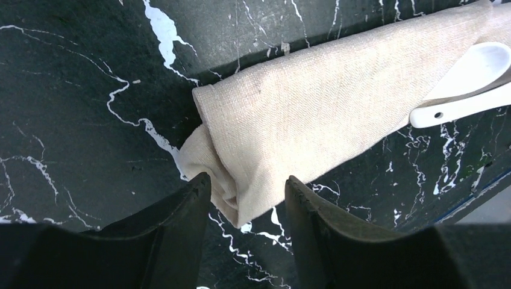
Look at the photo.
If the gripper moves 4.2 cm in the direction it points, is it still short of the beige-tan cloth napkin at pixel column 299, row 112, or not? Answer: No
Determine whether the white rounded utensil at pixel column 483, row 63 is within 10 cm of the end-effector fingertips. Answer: No
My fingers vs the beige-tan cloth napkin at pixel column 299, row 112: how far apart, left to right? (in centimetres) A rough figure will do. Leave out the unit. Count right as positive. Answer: +3
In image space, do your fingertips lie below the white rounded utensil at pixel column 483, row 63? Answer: Yes
